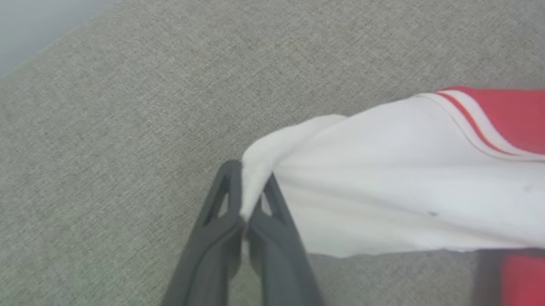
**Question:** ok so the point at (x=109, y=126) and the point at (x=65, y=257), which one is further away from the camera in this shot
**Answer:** That's the point at (x=109, y=126).

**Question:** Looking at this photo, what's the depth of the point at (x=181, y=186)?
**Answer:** The depth is 16.6 cm.

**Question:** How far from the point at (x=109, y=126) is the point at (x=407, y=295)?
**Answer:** Roughly 16.2 cm.

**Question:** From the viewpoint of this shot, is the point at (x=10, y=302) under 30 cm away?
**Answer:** yes

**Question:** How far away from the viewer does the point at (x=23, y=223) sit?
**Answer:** 15.9 cm, roughly.

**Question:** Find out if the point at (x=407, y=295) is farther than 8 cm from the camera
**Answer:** yes

